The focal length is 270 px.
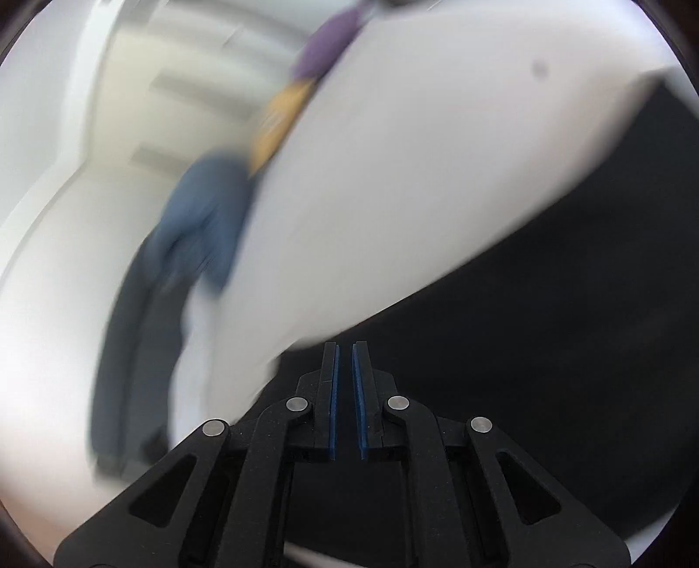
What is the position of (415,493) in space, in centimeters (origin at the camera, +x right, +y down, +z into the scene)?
(1.2, 4.4, 4.7)

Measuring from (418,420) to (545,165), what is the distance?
0.173m

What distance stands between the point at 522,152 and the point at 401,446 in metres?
0.199

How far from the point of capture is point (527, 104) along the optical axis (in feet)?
0.494

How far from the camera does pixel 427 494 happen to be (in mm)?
47

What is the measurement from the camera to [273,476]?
5.1 cm

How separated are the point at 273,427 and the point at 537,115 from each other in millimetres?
246

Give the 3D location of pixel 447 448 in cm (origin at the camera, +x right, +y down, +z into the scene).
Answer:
(2.6, 4.5, 6.8)

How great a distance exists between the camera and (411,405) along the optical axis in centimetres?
8.0

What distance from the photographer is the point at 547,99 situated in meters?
0.135

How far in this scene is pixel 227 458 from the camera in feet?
0.202

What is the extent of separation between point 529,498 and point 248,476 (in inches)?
2.85

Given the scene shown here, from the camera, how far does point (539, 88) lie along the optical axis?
0.459 feet

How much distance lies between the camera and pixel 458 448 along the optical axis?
0.220 ft

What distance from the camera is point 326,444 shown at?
6.9 cm

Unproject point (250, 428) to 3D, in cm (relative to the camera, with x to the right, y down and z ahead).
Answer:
(-3.3, 4.2, 7.3)

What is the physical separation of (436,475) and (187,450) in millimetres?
65
